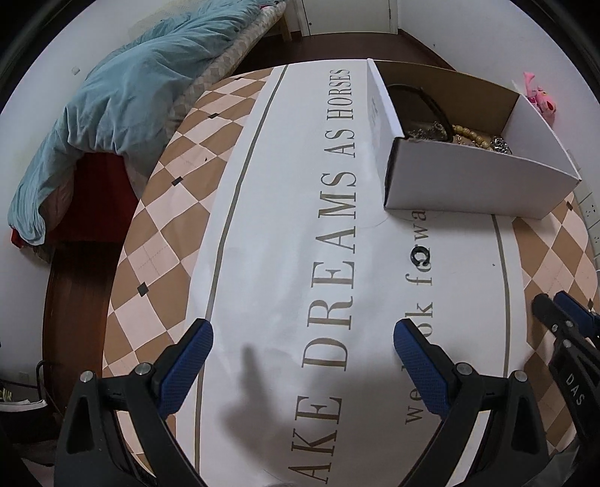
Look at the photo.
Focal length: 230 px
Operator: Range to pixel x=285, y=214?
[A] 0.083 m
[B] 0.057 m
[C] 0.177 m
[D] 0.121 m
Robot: [C]
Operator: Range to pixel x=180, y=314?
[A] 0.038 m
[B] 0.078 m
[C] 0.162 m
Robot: [C]
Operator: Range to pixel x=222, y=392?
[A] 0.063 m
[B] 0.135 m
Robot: [B]
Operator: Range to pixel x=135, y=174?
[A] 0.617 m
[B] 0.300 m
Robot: [B]
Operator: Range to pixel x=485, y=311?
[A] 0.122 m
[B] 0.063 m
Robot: [A]
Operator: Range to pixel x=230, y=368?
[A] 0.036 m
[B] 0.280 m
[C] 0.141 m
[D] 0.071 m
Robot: [C]
